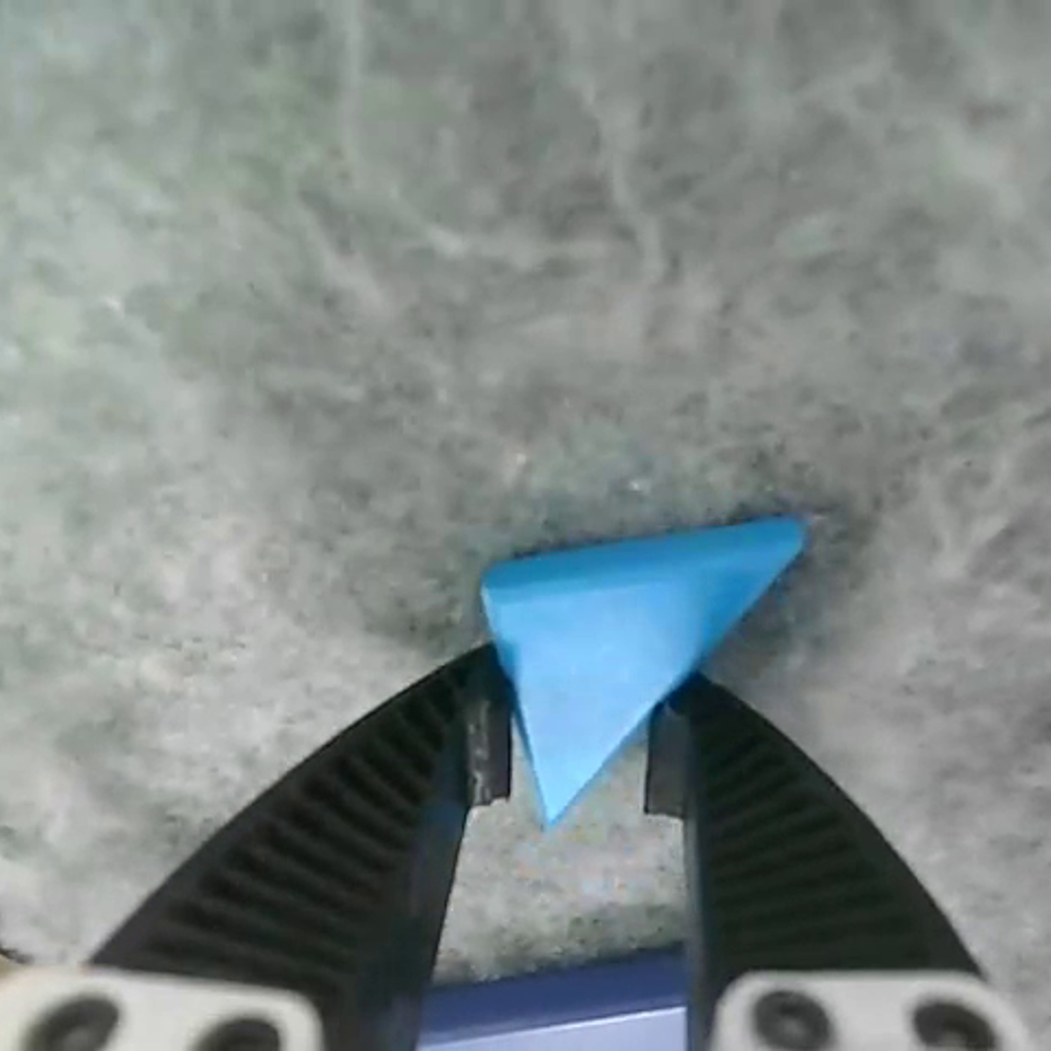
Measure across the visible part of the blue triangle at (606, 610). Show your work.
Real size ≈ 2.0 cm
Edges: (543, 552), (684, 681)
Size in pixels = √((684 − 543)² + (681 − 552)²) = 191 px
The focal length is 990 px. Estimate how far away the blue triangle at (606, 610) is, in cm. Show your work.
Depth = focal length × real size / size in pixels = 990 × 2.0 / 191 = 10.4 cm
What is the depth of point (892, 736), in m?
0.116
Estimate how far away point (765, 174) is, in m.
0.089
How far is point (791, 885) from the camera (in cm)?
8.8
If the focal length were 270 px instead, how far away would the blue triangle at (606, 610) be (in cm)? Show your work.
Depth = focal length × real size / size in pixels = 270 × 2.0 / 191 = 2.8 cm
